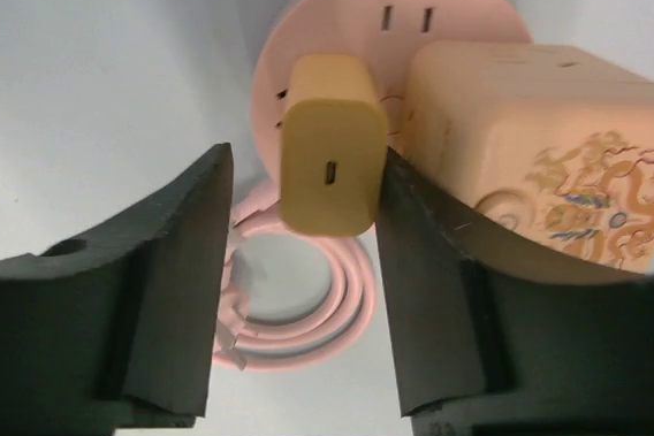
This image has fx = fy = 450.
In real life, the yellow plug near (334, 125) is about 5.9 centimetres long.
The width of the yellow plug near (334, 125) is 2.8 centimetres.
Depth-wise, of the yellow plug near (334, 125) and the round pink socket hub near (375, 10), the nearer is the yellow plug.
